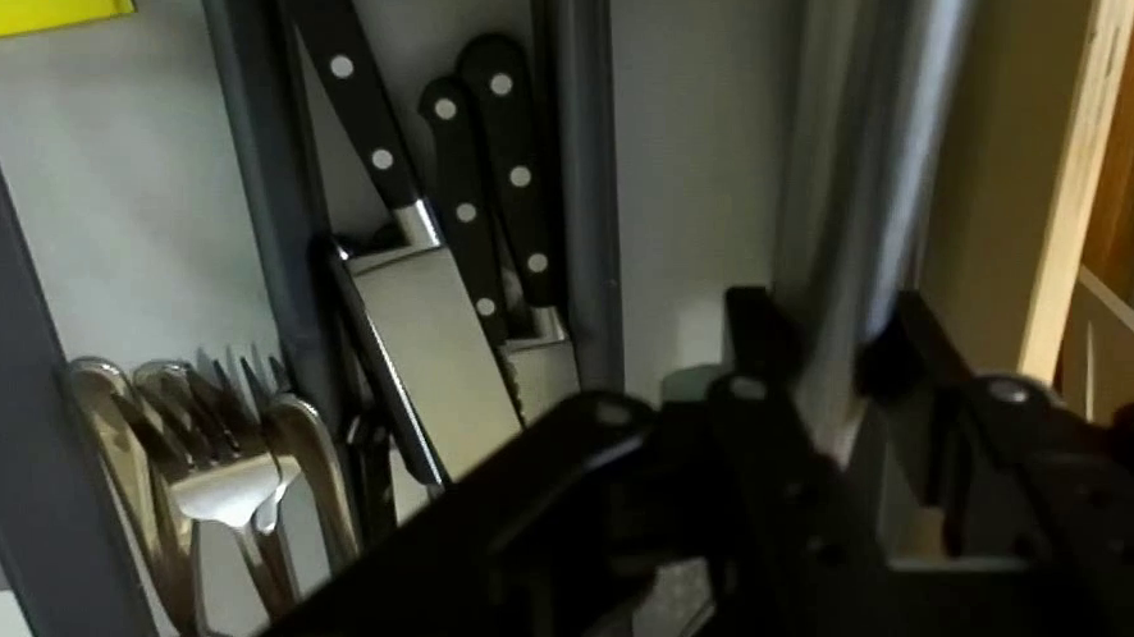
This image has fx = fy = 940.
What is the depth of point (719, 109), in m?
0.35
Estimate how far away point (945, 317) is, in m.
0.34
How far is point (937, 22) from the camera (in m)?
0.12
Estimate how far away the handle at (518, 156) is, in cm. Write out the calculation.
Physical span ~ 9.5 cm
Edges: (483, 35), (556, 285)
Span in pixels = sqrt((556 - 483)**2 + (285 - 35)**2) = 260 px
Distance = focal length * physical span / span in pixels = 940 * 9.5 / 260 = 34.3 cm
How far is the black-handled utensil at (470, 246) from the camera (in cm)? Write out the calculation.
Physical span ~ 10.3 cm
Edges: (439, 80), (489, 342)
Span in pixels = sqrt((489 - 439)**2 + (342 - 80)**2) = 267 px
Distance = focal length * physical span / span in pixels = 940 * 10.3 / 267 = 36.3 cm
